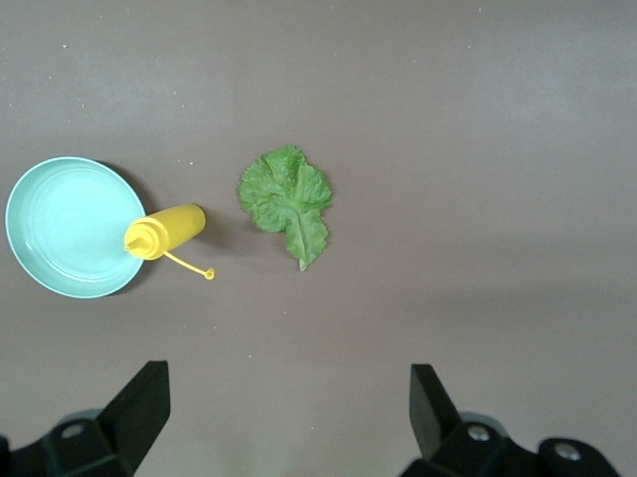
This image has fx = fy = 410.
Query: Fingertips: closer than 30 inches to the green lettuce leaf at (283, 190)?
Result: yes
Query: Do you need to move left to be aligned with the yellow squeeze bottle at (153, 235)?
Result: yes
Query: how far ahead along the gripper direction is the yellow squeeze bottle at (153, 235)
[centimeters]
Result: 27.2 centimeters
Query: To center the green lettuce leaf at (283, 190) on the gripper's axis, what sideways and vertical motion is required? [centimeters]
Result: left by 3.5 centimeters and up by 5.8 centimeters
